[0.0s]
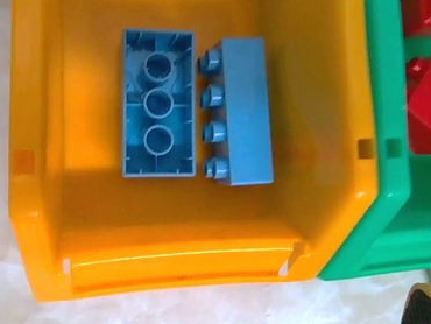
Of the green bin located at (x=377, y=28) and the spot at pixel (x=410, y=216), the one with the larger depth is the spot at pixel (x=410, y=216).
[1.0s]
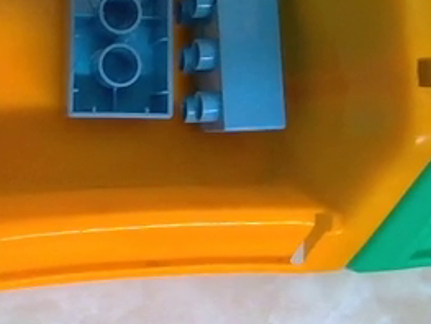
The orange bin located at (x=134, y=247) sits 18.0 centimetres from the camera.
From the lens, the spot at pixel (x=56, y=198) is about 18.1 centimetres away.
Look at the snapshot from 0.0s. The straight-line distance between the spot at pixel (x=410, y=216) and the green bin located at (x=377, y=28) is 10.4 centimetres.
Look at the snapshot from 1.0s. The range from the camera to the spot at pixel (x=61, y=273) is 17.7 centimetres.
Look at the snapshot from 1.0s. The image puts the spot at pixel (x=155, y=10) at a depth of 19.5 centimetres.
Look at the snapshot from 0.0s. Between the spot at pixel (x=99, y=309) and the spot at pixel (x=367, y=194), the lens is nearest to the spot at pixel (x=367, y=194).
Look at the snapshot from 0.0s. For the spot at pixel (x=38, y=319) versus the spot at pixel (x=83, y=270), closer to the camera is the spot at pixel (x=83, y=270).
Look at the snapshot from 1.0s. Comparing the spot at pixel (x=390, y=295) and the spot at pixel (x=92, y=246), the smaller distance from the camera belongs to the spot at pixel (x=92, y=246).
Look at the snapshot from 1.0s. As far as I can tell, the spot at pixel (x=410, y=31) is 15.9 centimetres from the camera.
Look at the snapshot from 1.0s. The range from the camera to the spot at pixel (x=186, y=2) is 19.9 centimetres.
